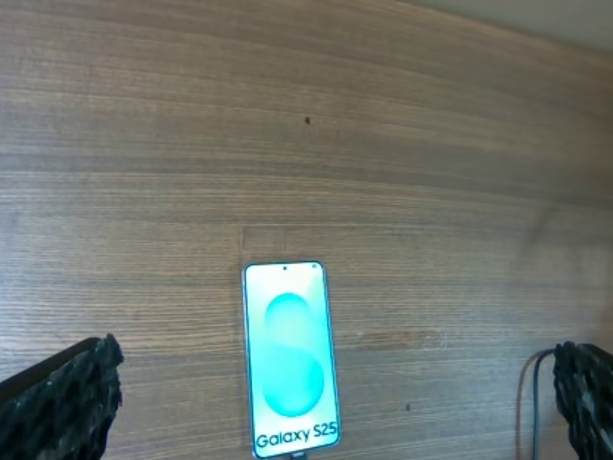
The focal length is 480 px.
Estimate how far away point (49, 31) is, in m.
0.393
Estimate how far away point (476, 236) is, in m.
0.491
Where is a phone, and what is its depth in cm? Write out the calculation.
Position in the image: (291, 351)
Endpoints: (248, 361), (333, 355)
Size in the image = √((333 − 248)² + (361 − 355)²) = 85 px
Physical size ≈ 6.9 cm
Depth = focal length × physical size ÷ size in the image = 480 × 6.9 ÷ 85 = 39.0 cm
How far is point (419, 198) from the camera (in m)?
0.479
